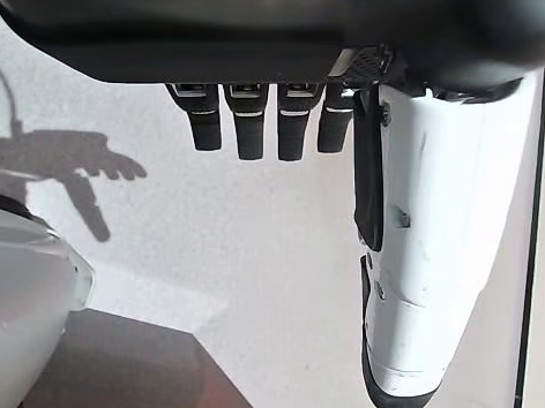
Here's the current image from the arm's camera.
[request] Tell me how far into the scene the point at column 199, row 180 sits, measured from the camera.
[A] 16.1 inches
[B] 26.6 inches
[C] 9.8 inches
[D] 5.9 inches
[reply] B
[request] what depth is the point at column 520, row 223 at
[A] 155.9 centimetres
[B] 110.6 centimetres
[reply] A
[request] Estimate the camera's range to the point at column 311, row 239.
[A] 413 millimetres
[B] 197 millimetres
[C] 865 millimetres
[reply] C
